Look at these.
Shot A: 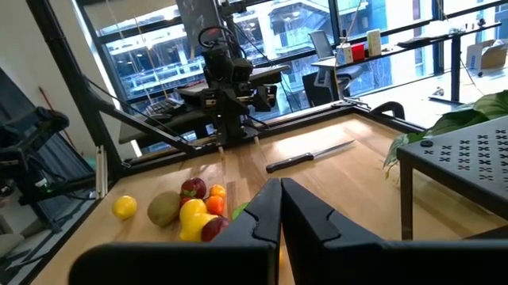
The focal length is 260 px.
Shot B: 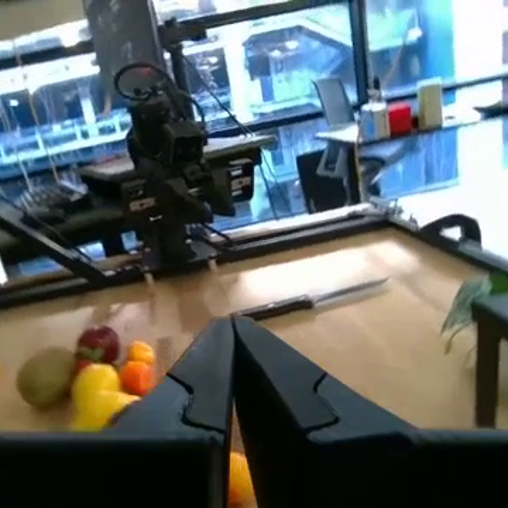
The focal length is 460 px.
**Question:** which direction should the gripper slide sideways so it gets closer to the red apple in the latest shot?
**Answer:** left

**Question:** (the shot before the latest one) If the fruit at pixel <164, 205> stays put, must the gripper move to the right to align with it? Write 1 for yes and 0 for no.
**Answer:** 0

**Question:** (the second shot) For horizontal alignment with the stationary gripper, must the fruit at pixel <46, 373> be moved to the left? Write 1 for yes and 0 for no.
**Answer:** 0

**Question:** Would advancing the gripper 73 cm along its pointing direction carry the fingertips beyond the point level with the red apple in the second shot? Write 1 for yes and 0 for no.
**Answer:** 1

